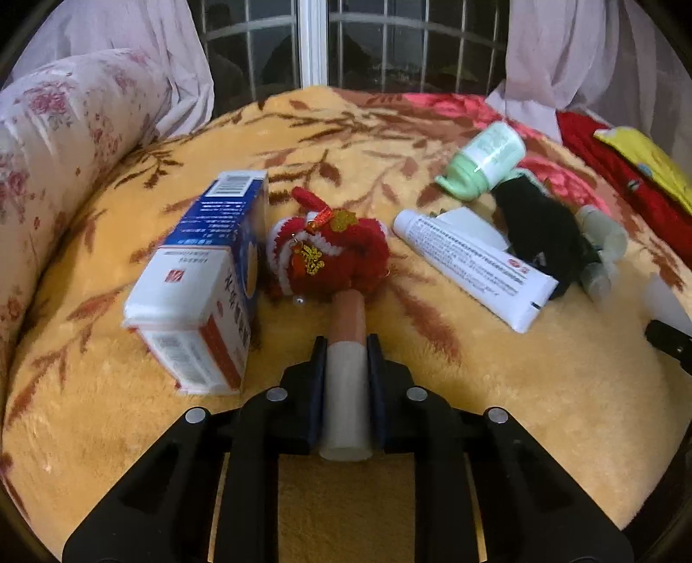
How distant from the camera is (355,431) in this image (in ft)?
0.247

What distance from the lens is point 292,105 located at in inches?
15.83

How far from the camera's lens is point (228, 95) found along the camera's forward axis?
502 millimetres

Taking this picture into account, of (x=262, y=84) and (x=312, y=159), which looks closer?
(x=312, y=159)

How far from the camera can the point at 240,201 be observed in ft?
0.366

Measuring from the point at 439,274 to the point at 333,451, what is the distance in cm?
12.1

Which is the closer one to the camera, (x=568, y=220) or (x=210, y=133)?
(x=568, y=220)

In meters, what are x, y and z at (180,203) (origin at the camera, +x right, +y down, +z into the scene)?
(-0.154, -0.071, 0.202)

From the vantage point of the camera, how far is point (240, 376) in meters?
0.092

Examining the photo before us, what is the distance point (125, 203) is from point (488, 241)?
1.124ft

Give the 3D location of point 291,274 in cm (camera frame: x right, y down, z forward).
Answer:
(-2.7, -0.3, 12.7)

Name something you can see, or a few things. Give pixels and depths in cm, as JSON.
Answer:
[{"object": "bed", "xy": [540, 412], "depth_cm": 7.7}, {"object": "small tube", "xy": [346, 368], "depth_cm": 9.4}, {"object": "slim tube", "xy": [346, 389], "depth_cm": 8.7}]

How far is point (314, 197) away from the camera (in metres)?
0.133

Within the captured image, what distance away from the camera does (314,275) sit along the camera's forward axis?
0.410 ft

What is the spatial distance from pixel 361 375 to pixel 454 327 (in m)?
0.054

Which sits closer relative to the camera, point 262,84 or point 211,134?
point 211,134

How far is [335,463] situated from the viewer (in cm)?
8.0

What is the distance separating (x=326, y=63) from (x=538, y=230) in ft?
1.687
